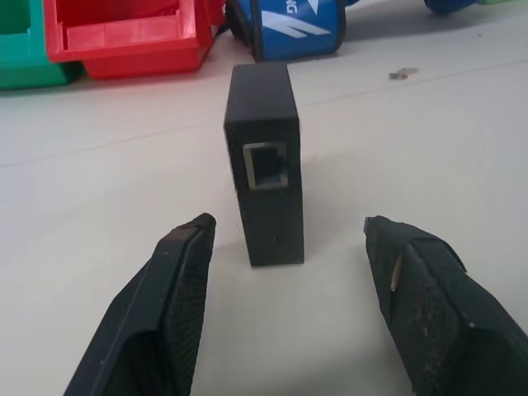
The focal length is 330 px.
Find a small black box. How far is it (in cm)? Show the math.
Position in the image: (261, 127)
Edges: (232, 166), (300, 162)
Apparent size = √((300 - 232)² + (166 - 162)²) = 68 px
Actual size ≈ 1.8 cm
Distance = focal length × actual size / apparent size = 330 × 1.8 / 68 = 8.7 cm
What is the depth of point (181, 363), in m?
0.067
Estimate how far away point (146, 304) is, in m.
0.063
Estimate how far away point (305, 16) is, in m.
0.242
